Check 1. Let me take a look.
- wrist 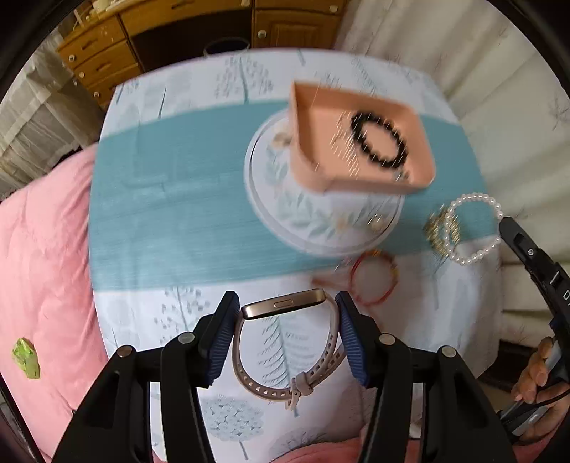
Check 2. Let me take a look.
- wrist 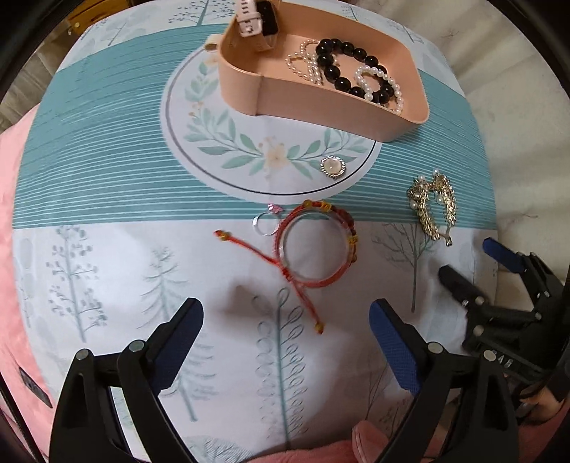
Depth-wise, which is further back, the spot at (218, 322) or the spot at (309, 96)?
the spot at (218, 322)
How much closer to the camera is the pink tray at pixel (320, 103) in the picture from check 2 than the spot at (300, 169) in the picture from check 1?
7.9 cm
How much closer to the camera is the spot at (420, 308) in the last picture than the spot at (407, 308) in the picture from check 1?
5.5 cm
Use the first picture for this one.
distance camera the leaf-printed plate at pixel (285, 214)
approximately 23.6 cm
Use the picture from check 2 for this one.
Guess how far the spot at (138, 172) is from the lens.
approximately 13.6 cm
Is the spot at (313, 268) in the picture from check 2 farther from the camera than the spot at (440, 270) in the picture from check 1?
no
